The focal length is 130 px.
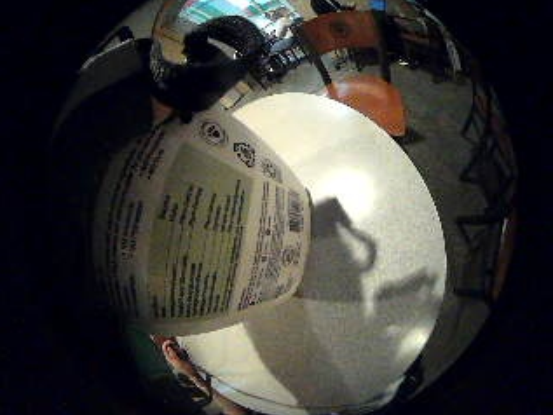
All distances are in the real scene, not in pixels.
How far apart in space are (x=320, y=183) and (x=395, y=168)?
57 mm

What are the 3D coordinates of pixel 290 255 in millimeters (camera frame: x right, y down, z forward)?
(8, 28, 75)

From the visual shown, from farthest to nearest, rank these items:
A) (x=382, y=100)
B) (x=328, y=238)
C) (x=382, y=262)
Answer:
(x=382, y=100)
(x=328, y=238)
(x=382, y=262)

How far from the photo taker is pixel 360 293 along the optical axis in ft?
0.215

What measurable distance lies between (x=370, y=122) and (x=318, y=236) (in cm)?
10.4

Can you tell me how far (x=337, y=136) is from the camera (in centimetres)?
9.7

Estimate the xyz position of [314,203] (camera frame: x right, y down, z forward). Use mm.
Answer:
(29, -3, 98)

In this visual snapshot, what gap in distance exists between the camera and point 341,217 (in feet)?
0.276

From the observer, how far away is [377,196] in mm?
72

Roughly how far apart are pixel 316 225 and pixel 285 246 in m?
0.035

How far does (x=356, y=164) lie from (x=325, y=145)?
34mm

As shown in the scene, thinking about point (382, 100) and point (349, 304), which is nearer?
point (349, 304)

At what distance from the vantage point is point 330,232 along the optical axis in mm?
86

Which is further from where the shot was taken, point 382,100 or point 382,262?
point 382,100

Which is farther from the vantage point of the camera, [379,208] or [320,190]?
[320,190]

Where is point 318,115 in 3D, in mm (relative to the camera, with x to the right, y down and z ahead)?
(44, -96, 115)

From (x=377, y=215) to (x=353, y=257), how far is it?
31mm

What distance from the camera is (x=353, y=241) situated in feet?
0.249

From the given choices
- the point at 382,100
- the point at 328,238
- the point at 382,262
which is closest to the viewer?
the point at 382,262

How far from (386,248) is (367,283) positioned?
0.024 metres

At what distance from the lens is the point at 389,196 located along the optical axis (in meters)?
0.067

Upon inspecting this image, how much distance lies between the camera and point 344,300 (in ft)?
0.229

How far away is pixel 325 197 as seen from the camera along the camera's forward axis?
0.094m
